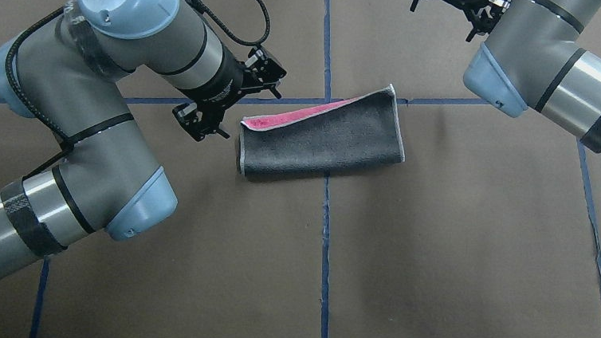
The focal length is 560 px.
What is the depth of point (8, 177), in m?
0.850
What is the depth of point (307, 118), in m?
0.872
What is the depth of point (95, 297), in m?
0.786
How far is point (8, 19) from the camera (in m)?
0.943
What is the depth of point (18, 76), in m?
0.521
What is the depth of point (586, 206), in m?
0.836
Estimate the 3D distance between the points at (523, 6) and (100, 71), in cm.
41.5
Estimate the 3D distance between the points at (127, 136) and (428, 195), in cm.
45.8
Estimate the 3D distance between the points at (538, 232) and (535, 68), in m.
0.359
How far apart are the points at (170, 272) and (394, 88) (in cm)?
44.3
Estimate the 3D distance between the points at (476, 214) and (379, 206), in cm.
14.5
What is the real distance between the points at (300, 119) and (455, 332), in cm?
38.7
